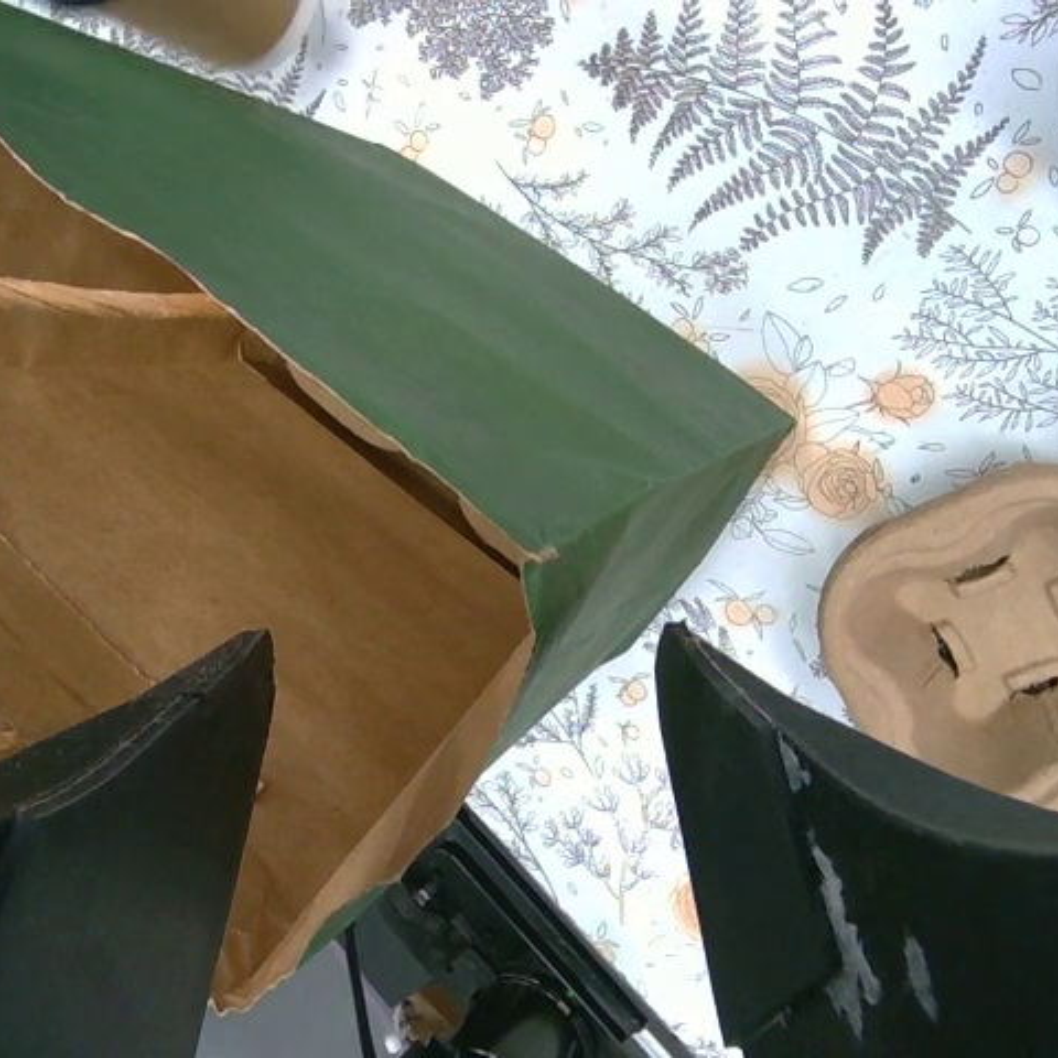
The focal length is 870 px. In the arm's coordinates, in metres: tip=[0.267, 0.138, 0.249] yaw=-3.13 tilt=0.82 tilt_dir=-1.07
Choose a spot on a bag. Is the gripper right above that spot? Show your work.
Bag: at (82, 479)
Spot straight below the gripper: (730, 497)
Error right in the image: about -0.158 m
Error up in the image: about 0.017 m
Image right, in the arm's axes = (cos(yaw), sin(yaw)) = (cos(-3.13), sin(-3.13)) = (-1.000, -0.012)
Image up, in the arm's axes = (-sin(yaw), cos(yaw)) = (0.012, -1.000)
Move = error right * image right + error up * image up = -0.158 * (-1.000, -0.012) + 0.017 * (0.012, -1.000) = (0.158, -0.015) m
New position = tip + move = (0.267, 0.138) + (0.158, -0.015) = (0.425, 0.123) m
Length of the move = sqrt(0.158^2 + (-0.015)^2) = 0.159 m
Lined up (within 0.02 m)? 0.159 >= 0.02, so no
